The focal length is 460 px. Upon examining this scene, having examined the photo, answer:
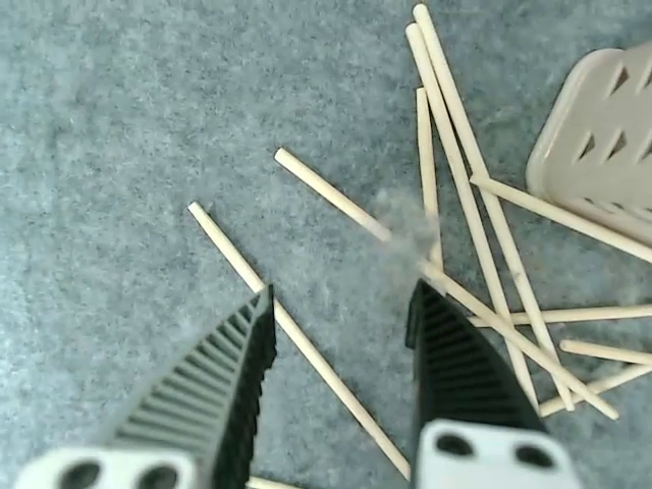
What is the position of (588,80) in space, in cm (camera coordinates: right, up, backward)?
(9.9, 6.3, -17.3)

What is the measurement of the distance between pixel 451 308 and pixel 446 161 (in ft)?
0.28

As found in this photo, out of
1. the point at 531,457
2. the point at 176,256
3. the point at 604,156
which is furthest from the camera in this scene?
the point at 176,256

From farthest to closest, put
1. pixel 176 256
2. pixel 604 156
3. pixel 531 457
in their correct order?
pixel 176 256, pixel 604 156, pixel 531 457

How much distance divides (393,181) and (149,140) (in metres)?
0.10

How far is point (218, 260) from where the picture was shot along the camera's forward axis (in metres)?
0.19

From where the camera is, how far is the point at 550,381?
0.21 metres

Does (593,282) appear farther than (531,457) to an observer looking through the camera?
Yes

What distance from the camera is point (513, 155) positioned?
0.19m

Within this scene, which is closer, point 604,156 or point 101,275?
point 604,156

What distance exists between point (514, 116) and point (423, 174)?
0.139 ft

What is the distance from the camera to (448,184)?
0.623 feet

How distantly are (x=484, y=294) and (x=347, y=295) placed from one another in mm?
59

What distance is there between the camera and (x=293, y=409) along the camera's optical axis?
0.684 ft

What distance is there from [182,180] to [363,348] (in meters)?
0.10

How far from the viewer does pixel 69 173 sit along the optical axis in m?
0.18

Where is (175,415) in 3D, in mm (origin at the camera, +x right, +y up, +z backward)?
(-28, -31, -86)

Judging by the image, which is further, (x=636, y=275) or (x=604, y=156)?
(x=636, y=275)

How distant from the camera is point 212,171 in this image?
18.5cm

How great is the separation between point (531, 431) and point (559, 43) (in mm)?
159

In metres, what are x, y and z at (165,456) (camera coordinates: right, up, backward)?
(-0.025, -0.033, -0.074)

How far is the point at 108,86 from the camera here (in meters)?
0.18

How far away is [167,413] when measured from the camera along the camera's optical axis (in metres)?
0.09
